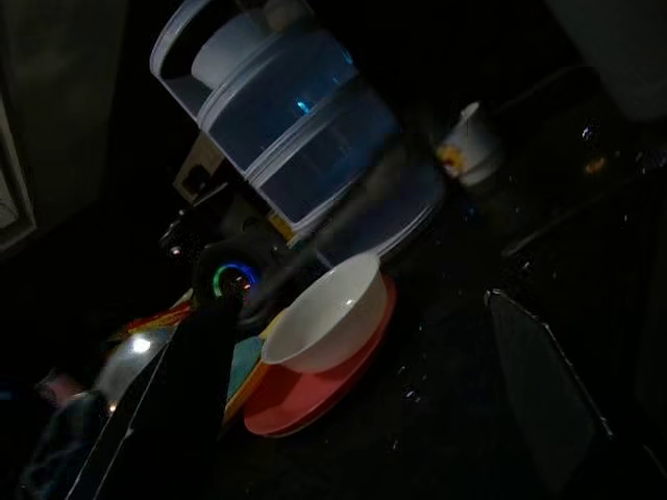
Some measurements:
viewer distance to the spot at 223,383 - 3.7 in
camera range to the spot at 456,345 - 12.0 in
camera-to-spot at 434,206 distance - 23.0 in
the spot at 515,170 camera depth - 19.1 in
range to the spot at 233,109 - 22.5 in
sensor-to-spot at 655,361 distance - 8.4 in
distance camera to the spot at 158,72 - 22.7 in
